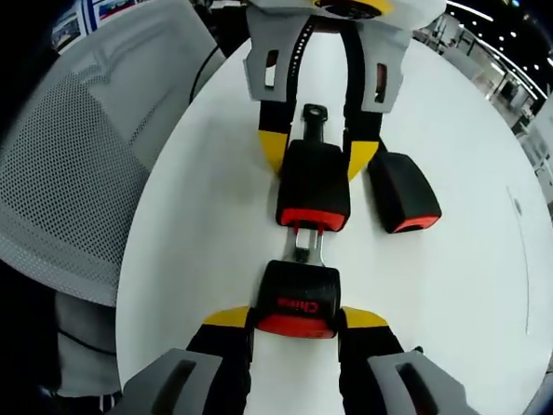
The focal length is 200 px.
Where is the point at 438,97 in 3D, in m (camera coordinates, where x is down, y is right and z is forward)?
(-0.277, 0.389, 0.301)

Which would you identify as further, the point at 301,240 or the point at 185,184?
the point at 185,184

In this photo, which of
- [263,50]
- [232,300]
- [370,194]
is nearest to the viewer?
[263,50]

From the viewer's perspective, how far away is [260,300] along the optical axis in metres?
0.108

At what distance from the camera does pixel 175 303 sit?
0.426 feet

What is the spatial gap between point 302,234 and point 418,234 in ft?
0.384

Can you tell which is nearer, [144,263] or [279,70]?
[279,70]

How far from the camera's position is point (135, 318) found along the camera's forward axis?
0.120 meters

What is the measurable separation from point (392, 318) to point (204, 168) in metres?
0.219

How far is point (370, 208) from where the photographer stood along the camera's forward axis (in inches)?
6.52

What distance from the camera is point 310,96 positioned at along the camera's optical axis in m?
0.241

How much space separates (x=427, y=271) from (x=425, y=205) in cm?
6.5

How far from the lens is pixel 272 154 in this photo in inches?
5.87

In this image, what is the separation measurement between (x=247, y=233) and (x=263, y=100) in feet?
0.328

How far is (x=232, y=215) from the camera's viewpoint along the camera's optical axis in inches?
6.41

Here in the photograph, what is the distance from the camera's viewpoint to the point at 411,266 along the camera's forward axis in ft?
0.464

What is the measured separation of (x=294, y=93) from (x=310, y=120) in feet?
0.313

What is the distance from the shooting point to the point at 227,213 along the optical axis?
164 millimetres

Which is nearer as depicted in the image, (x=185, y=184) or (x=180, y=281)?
(x=180, y=281)

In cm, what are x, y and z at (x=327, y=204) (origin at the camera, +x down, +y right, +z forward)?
(-0.2, 3.5, 13.3)

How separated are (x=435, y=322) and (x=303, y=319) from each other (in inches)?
5.52

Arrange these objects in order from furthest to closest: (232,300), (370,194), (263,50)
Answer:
(370,194) > (232,300) > (263,50)

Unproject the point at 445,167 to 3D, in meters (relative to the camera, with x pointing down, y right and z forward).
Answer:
(-0.057, 0.231, 0.195)
